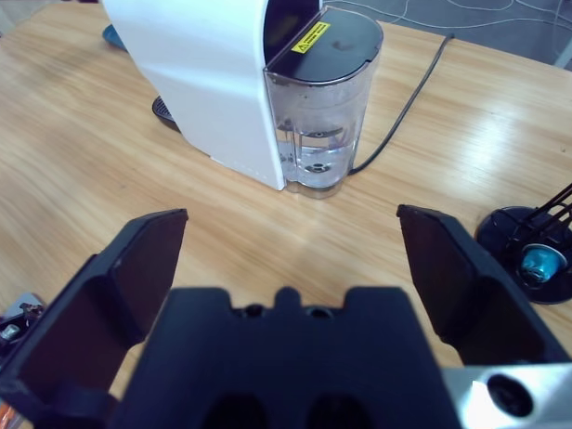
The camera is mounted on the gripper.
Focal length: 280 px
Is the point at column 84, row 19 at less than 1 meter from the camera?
yes

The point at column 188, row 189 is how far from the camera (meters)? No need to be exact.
0.38 meters

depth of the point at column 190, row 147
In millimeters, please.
424 millimeters

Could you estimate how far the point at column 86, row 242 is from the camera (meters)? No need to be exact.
0.36 meters

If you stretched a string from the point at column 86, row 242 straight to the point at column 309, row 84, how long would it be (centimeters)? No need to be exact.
34 centimeters

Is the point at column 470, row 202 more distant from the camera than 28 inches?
no

